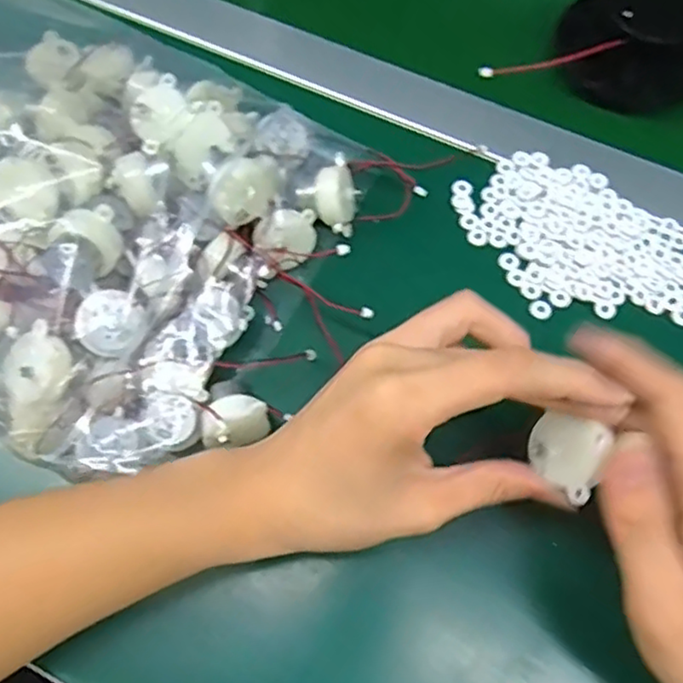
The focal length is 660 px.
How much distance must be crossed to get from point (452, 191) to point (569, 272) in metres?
0.081

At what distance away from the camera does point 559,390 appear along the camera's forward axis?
23.3 centimetres

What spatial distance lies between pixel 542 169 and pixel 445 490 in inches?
8.50

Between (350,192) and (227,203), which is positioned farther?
(350,192)

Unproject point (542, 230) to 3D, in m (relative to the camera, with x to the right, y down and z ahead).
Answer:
(0.113, -0.062, 0.371)

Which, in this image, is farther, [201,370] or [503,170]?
[503,170]

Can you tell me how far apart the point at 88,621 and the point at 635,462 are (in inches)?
9.00

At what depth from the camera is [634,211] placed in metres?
0.376

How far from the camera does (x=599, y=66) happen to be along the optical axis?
0.399 m

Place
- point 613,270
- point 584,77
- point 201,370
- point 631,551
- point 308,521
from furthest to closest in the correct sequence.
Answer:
point 584,77
point 613,270
point 201,370
point 308,521
point 631,551

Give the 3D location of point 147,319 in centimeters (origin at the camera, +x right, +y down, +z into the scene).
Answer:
(-8.8, -1.0, 30.1)

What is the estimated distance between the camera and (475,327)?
0.268 metres

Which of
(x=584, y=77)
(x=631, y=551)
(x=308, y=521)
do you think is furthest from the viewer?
(x=584, y=77)

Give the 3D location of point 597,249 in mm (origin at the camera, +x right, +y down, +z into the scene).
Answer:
(141, -50, 364)

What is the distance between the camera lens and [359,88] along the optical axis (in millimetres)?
515

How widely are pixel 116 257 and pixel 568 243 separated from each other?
9.40 inches

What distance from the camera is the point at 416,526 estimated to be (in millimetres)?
266

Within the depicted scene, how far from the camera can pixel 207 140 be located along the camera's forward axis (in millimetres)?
334

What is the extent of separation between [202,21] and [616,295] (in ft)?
1.111

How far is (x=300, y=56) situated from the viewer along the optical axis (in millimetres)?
492

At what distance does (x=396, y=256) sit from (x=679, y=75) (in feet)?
0.674

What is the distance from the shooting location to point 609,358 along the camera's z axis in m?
0.265

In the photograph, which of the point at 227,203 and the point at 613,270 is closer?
the point at 227,203
